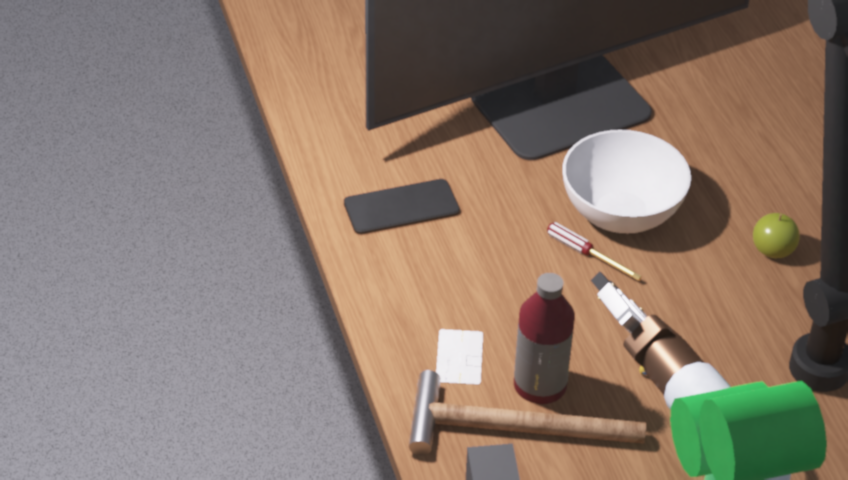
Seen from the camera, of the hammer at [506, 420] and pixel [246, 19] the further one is pixel [246, 19].
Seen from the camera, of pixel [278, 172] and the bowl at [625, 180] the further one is pixel [278, 172].
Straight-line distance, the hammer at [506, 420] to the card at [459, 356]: 0.4 feet.
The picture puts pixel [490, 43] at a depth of 7.9 feet.
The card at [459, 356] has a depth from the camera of 7.3 feet.
